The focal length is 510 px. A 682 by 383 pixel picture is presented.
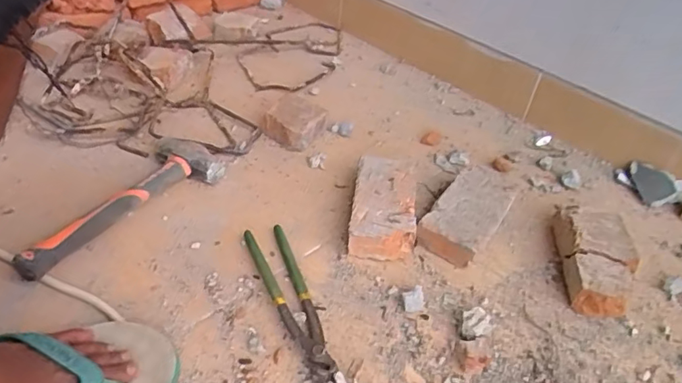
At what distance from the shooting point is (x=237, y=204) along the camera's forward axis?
70.6cm

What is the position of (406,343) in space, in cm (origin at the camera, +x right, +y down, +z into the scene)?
(7.2, 16.7, 56.3)

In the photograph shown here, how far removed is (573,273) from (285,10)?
2.885 ft

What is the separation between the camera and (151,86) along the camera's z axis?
85.4cm

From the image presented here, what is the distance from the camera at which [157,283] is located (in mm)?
594

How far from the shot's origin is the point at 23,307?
56.6 cm

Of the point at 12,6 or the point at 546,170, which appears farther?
the point at 546,170

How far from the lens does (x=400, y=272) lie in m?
0.642

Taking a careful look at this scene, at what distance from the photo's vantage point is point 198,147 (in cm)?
72.7

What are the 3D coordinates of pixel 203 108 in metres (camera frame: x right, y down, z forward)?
(-0.229, -0.138, 0.859)

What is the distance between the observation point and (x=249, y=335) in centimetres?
55.1

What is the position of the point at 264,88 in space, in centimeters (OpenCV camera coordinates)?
(-13.9, -18.7, 93.3)

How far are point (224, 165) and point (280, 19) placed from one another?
0.546 m

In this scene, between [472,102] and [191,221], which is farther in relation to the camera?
[472,102]

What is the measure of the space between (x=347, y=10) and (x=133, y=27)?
1.507ft

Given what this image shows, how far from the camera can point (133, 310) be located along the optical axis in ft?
1.836

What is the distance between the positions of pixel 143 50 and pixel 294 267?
1.759 ft

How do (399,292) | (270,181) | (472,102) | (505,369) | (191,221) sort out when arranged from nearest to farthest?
(505,369) < (399,292) < (191,221) < (270,181) < (472,102)

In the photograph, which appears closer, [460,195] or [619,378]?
[619,378]

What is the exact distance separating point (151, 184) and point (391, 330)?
0.363 m

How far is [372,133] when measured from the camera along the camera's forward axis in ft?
2.818

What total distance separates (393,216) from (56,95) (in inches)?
23.06

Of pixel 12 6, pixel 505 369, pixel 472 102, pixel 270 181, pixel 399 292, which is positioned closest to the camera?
pixel 12 6
